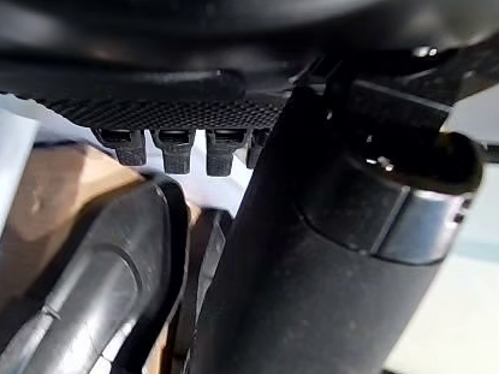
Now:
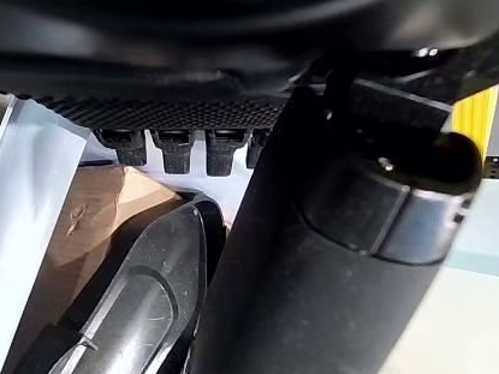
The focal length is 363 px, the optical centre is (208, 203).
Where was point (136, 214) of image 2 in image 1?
[99, 194]
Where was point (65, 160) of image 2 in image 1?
[20, 139]
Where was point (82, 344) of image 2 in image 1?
[47, 315]
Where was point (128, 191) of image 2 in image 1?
[89, 171]
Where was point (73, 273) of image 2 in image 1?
[38, 249]
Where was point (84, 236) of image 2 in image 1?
[48, 214]
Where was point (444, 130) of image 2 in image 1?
on the gripper
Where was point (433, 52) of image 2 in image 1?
on the gripper
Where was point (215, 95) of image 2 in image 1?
on the gripper
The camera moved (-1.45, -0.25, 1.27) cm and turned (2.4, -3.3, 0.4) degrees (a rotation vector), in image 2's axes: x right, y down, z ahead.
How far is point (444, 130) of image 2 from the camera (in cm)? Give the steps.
In image 1: it moves with the camera, so can't triangulate
Depth ≈ 5.9 cm
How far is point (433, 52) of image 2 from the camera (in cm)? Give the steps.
In image 1: it moves with the camera, so can't triangulate
Depth ≈ 5.3 cm
